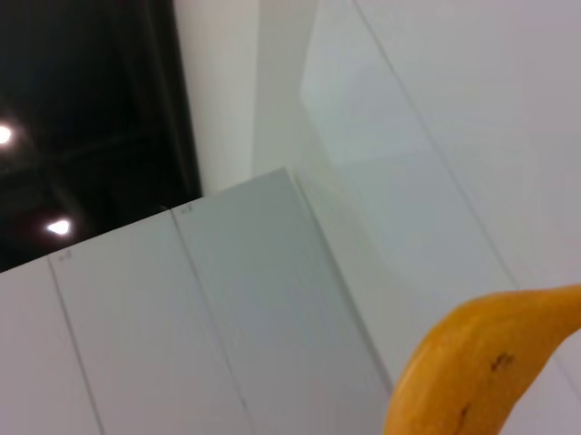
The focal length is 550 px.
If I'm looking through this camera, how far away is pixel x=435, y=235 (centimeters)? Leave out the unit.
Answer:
78.2
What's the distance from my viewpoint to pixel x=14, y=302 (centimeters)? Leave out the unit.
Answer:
146.4
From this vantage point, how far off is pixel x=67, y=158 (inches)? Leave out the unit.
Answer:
133.8
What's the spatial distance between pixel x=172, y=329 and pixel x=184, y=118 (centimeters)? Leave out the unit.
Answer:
131.3
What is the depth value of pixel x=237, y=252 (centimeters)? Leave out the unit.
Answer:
148.3
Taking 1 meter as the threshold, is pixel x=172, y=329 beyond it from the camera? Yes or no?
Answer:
yes
